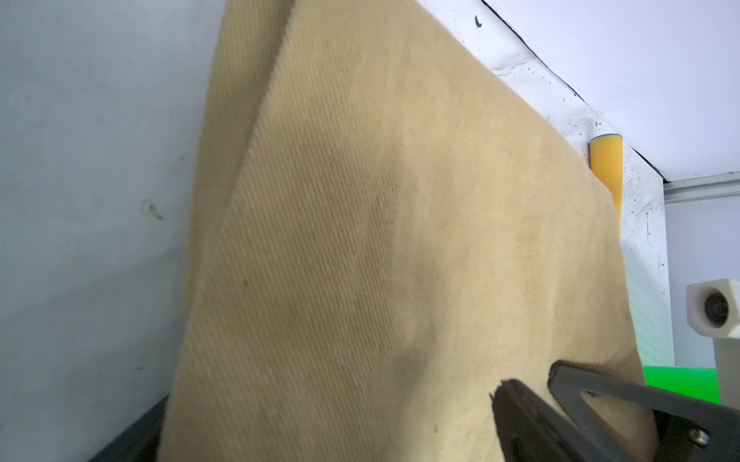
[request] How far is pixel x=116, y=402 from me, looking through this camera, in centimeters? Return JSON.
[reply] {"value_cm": 8.4}
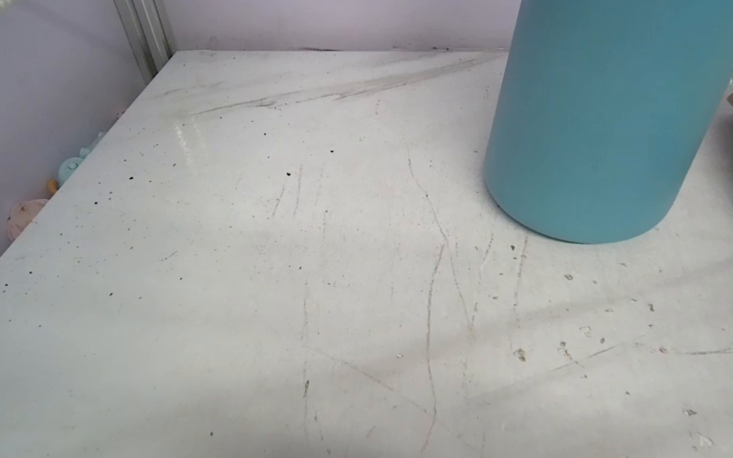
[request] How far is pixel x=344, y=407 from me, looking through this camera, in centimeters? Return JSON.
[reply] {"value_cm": 18.7}
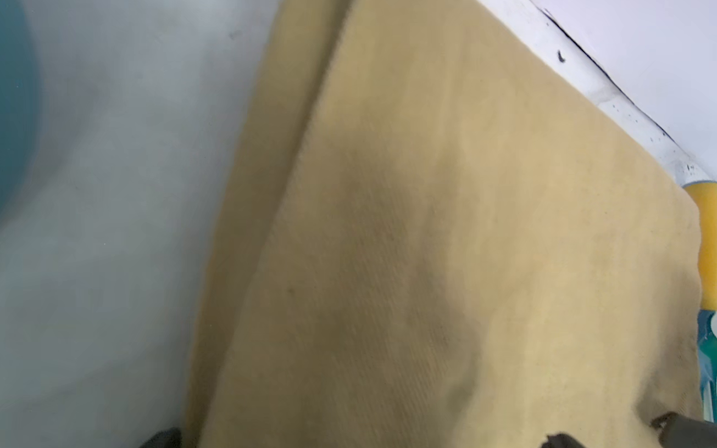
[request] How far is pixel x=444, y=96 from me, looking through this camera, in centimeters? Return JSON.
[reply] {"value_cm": 11.1}
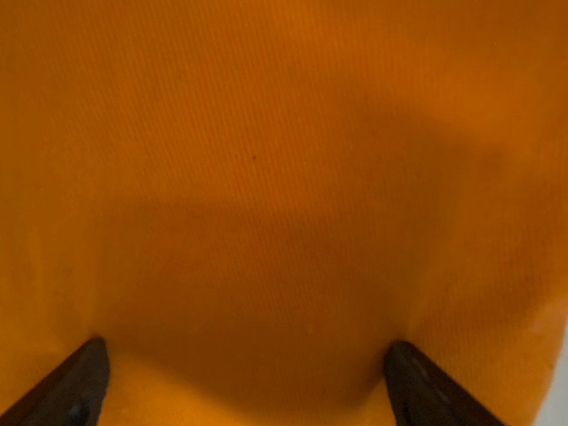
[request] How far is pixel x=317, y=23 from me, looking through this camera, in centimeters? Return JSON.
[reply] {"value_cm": 7.6}
